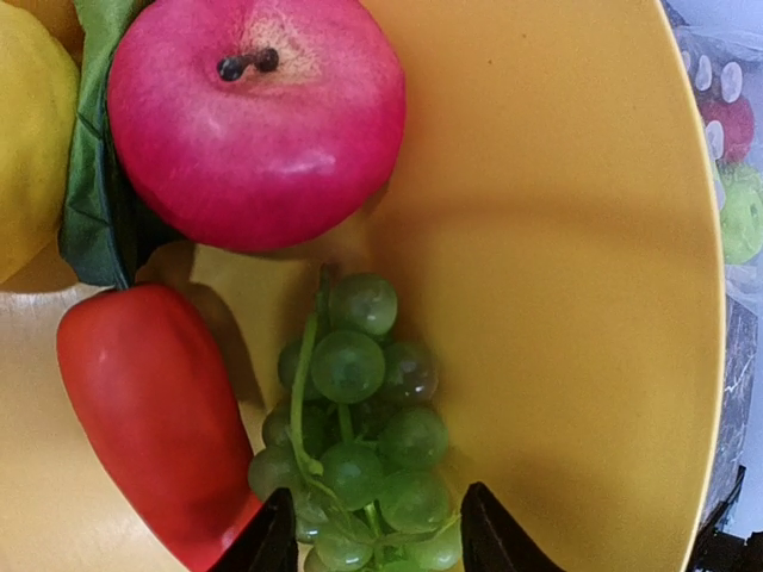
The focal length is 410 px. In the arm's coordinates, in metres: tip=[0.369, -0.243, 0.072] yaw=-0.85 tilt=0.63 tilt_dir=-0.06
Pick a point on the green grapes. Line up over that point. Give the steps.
Green grapes: pixel (357, 404)
Where the gripper would land: (370, 495)
Error right in the image ≈ 0.001 m
Error up in the image ≈ 0.023 m
Image right, in the arm's axes = (cos(yaw), sin(yaw)) = (cos(-0.85), sin(-0.85)) = (0.660, -0.751)
Image up, in the arm's axes = (-sin(yaw), cos(yaw)) = (0.751, 0.660)
Move = error right × image right + error up × image up = 0.001 × (0.660, -0.751) + 0.023 × (0.751, 0.660) = (0.018, 0.014) m
Goal = tip + move = (0.369, -0.243) + (0.018, 0.014) = (0.387, -0.229) m
Length of the move = √(0.018² + 0.014²) = 0.023 m
Lined up before moving (within 0.02 m)? 0.023 ≥ 0.02, so no
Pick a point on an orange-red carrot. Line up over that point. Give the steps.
Orange-red carrot: pixel (156, 404)
Where the gripper would land: (370, 495)
Error right in the image ≈ -0.051 m
Error up in the image ≈ 0.029 m
Image right, in the arm's axes = (cos(yaw), sin(yaw)) = (cos(-0.85), sin(-0.85)) = (0.660, -0.751)
Image up, in the arm's axes = (-sin(yaw), cos(yaw)) = (0.751, 0.660)
Move = error right × image right + error up × image up = -0.051 × (0.660, -0.751) + 0.029 × (0.751, 0.660) = (-0.012, 0.057) m
Goal = tip + move = (0.369, -0.243) + (-0.012, 0.057) = (0.357, -0.186) m
Length of the move = √((-0.012)² + 0.057²) = 0.058 m
Lined up before moving (within 0.02 m)? 0.058 ≥ 0.02, so no
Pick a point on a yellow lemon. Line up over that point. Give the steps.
Yellow lemon: pixel (30, 132)
Where the gripper would land: (370, 495)
Error right in the image ≈ -0.079 m
Error up in the image ≈ 0.087 m
Image right, in the arm's axes = (cos(yaw), sin(yaw)) = (cos(-0.85), sin(-0.85)) = (0.660, -0.751)
Image up, in the arm's axes = (-sin(yaw), cos(yaw)) = (0.751, 0.660)
Move = error right × image right + error up × image up = -0.079 × (0.660, -0.751) + 0.087 × (0.751, 0.660) = (0.013, 0.117) m
Goal = tip + move = (0.369, -0.243) + (0.013, 0.117) = (0.382, -0.126) m
Length of the move = √(0.013² + 0.117²) = 0.118 m
Lined up before moving (within 0.02 m)? 0.118 ≥ 0.02, so no
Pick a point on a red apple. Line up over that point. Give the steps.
Red apple: pixel (256, 118)
Where the gripper would land: (370, 495)
Error right in the image ≈ -0.031 m
Error up in the image ≈ 0.084 m
Image right, in the arm's axes = (cos(yaw), sin(yaw)) = (cos(-0.85), sin(-0.85)) = (0.660, -0.751)
Image up, in the arm's axes = (-sin(yaw), cos(yaw)) = (0.751, 0.660)
Move = error right × image right + error up × image up = -0.031 × (0.660, -0.751) + 0.084 × (0.751, 0.660) = (0.043, 0.079) m
Goal = tip + move = (0.369, -0.243) + (0.043, 0.079) = (0.412, -0.164) m
Length of the move = √(0.043² + 0.079²) = 0.090 m
Lined up before moving (within 0.02 m)? 0.090 ≥ 0.02, so no
